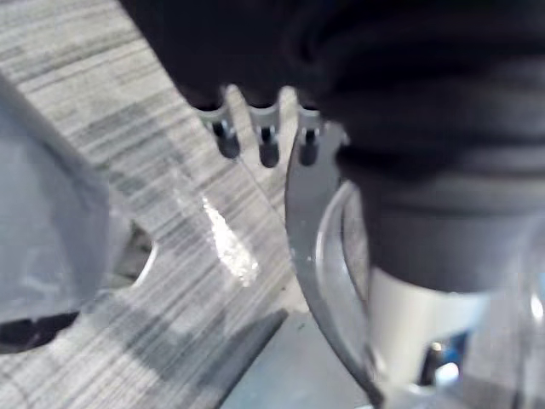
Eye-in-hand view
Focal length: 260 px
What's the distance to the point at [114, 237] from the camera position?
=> Roughly 137 mm.
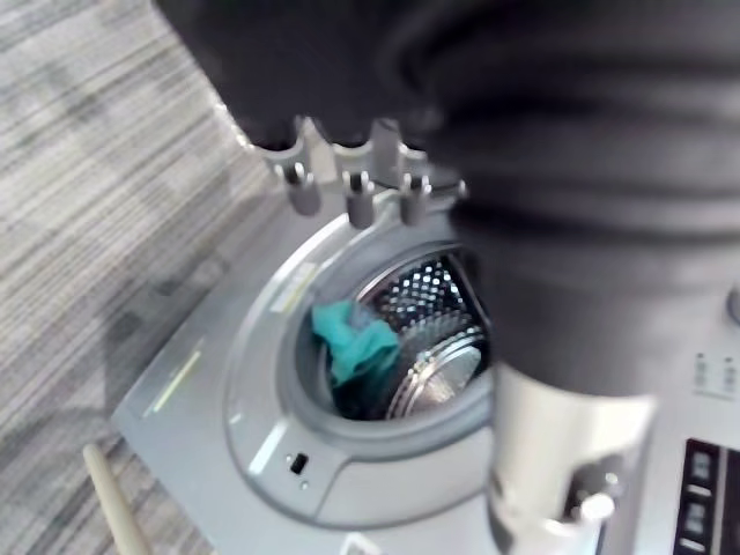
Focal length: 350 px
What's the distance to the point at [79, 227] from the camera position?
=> Roughly 512 mm.
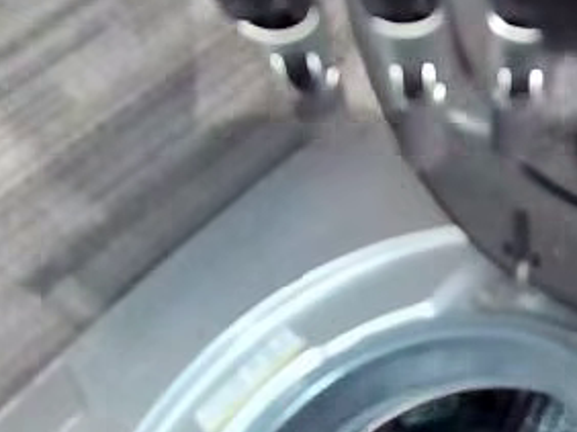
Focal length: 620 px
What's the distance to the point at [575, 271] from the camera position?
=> Roughly 340 mm.
